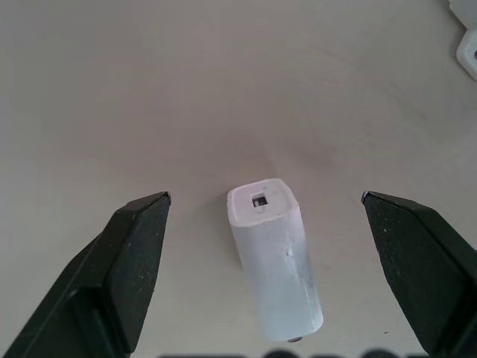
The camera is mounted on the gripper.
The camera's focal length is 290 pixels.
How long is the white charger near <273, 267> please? 6cm.
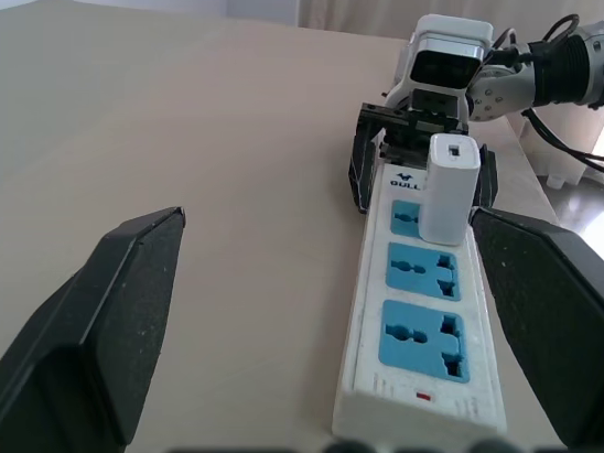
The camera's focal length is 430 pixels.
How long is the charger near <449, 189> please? 6cm.
